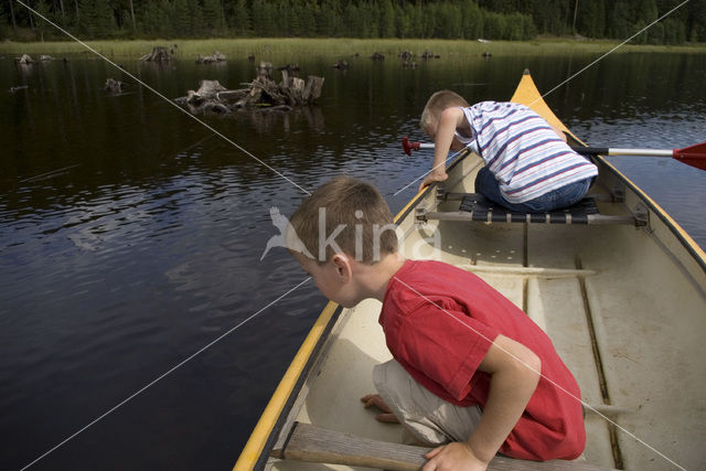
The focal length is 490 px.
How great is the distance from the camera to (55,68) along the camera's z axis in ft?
118

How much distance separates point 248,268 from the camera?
7.00 meters

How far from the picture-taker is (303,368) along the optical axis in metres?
2.65

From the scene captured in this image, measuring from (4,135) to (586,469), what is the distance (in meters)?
18.0

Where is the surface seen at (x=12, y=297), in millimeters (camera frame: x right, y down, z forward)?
(-4235, 769, 6133)

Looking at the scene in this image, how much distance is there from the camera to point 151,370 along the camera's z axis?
4973 millimetres

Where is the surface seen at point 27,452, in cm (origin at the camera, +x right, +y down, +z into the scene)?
(-266, 177, 402)

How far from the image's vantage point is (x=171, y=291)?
6359 millimetres

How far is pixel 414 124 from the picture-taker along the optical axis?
18.0 meters

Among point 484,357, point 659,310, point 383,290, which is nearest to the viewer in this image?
point 484,357

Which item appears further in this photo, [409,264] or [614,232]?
[614,232]

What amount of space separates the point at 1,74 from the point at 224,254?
34.3m

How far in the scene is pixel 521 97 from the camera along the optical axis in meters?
11.9

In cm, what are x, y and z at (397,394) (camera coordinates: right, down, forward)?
(19, 69, 214)

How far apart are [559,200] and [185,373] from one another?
400cm

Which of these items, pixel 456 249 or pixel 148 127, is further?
pixel 148 127

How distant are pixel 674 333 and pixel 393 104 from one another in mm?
20333

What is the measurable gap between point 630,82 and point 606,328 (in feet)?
109

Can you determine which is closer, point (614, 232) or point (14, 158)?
point (614, 232)

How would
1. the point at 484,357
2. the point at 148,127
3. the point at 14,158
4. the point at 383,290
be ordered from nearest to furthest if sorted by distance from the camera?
the point at 484,357
the point at 383,290
the point at 14,158
the point at 148,127

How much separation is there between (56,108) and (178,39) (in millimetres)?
49255

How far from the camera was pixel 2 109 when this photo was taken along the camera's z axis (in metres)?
19.6

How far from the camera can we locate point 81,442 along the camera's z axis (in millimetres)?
4137
